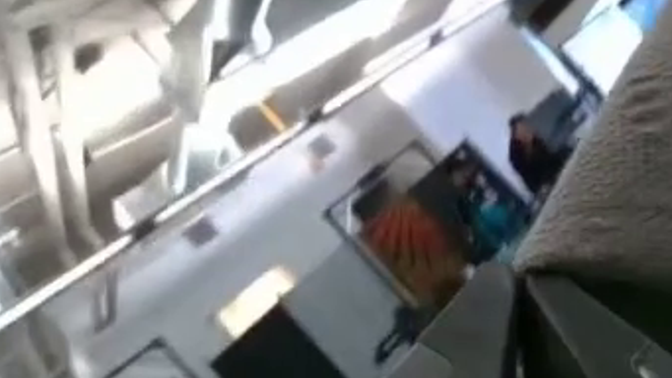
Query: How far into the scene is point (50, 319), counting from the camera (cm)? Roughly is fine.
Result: 464 centimetres
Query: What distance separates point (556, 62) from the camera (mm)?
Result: 5017 millimetres
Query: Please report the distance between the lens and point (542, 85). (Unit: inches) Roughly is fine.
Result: 195 inches
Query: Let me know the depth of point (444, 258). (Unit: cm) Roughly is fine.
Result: 408 centimetres
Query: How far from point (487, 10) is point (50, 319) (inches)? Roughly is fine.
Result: 157 inches
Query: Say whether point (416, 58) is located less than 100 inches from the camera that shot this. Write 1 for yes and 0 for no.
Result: 0
